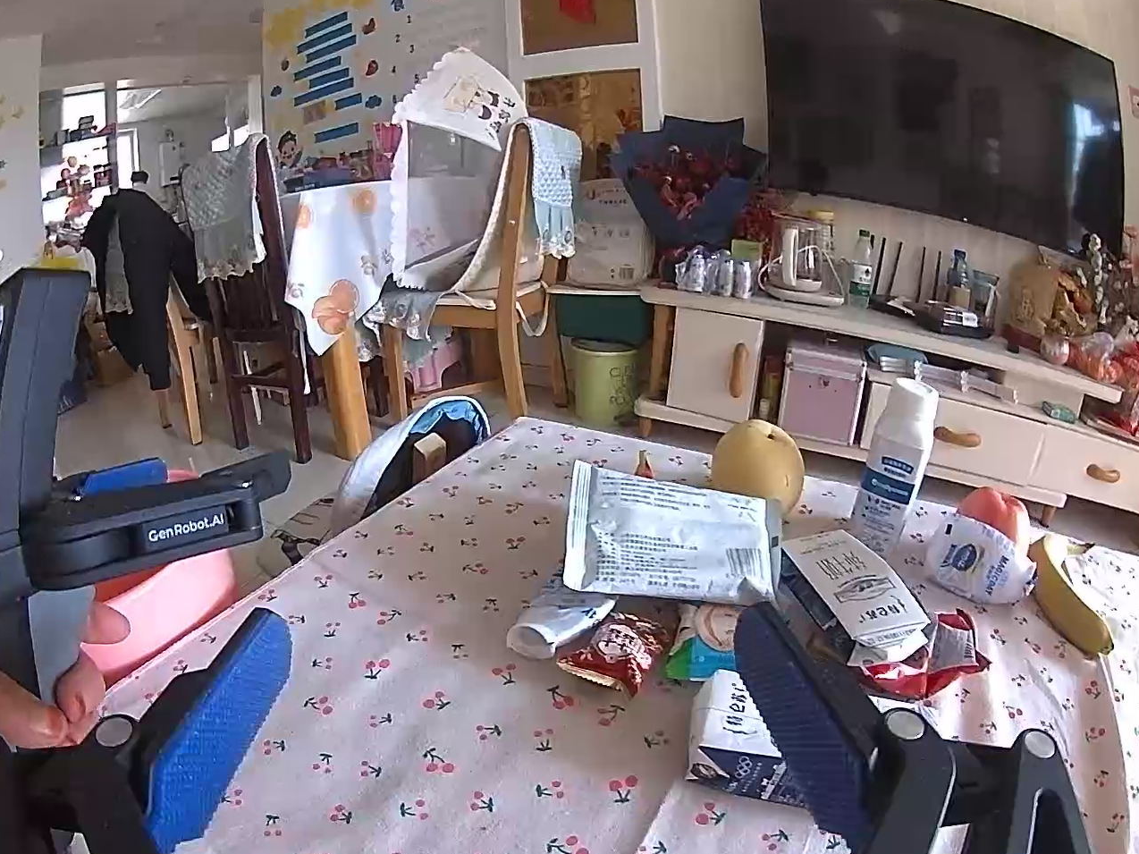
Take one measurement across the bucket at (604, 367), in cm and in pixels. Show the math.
True size ≈ 20.8 cm
Edges: (570, 382), (636, 384)
Size in the image = √((636 − 570)² + (384 − 382)²) = 66 px
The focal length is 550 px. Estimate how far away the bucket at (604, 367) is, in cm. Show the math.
Depth = focal length × true size ÷ size in the image = 550 × 20.8 ÷ 66 = 173.3 cm
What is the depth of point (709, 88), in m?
1.304
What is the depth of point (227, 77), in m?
3.267
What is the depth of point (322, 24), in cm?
183.7
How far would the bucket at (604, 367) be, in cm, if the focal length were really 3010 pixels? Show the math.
Depth = focal length × true size ÷ size in the image = 3010 × 20.8 ÷ 66 = 948.6 cm
